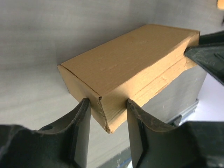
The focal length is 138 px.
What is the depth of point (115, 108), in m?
0.138
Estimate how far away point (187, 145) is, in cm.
3.5
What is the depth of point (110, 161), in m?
0.373
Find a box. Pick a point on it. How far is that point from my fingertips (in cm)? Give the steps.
Where the fingertips would meet: pixel (109, 101), depth ≈ 14.9 cm
Box: pixel (133, 63), depth ≈ 15.6 cm
Forward = object depth - fingertip depth = 15.6 - 14.9 = 0.7 cm
Right of the fingertips ≈ 2.7 cm
Down from the fingertips ≈ -4.3 cm
Straight-line distance = √(forward² + right² + down²) = √(0.7² + 2.7² + (-4.3)²) = 5.1 cm
